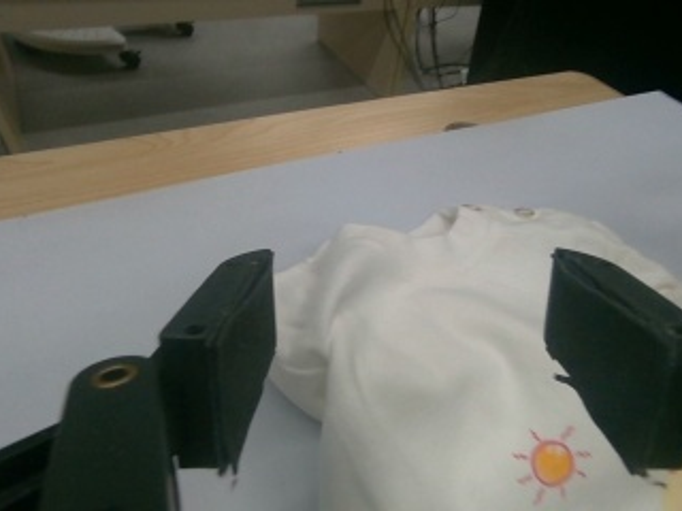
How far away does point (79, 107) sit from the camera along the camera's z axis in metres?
1.414

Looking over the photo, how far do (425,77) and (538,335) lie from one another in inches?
62.38

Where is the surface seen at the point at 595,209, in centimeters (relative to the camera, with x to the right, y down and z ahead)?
(18.6, -3.3, 32.7)

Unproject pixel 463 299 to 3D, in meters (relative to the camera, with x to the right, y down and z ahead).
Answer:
(0.056, 0.020, 0.210)

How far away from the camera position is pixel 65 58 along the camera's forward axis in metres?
1.625

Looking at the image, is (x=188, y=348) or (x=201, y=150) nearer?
(x=188, y=348)

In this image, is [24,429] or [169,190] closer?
[24,429]

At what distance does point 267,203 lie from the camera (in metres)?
0.297

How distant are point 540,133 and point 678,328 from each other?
1.242 ft

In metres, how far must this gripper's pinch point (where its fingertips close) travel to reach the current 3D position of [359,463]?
0.072

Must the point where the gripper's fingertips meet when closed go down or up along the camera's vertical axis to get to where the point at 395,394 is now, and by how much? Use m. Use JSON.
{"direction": "down", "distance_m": 0.044}

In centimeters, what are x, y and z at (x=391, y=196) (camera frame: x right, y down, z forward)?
(3.4, -4.0, 31.4)

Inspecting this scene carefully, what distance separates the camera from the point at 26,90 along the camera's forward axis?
145.7 cm

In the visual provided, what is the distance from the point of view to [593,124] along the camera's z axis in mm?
423

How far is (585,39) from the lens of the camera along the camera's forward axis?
3.148 ft

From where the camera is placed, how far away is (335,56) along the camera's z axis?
185.5cm

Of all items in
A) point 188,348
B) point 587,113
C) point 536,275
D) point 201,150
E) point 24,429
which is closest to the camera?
point 188,348

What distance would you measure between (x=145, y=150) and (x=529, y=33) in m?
1.116

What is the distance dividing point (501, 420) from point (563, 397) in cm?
2.7

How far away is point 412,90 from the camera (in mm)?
1572

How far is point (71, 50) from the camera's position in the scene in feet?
5.051

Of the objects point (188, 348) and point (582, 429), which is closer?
point (188, 348)

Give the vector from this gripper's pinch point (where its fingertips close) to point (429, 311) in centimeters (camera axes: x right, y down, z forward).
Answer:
(2.4, 1.7, 8.7)

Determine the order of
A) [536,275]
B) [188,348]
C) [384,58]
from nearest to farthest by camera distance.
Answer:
1. [188,348]
2. [536,275]
3. [384,58]

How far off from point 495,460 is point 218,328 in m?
0.143

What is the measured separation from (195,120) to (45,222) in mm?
1247

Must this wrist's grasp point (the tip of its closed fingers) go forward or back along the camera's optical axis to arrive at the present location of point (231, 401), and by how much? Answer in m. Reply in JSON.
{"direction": "back", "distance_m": 0.041}
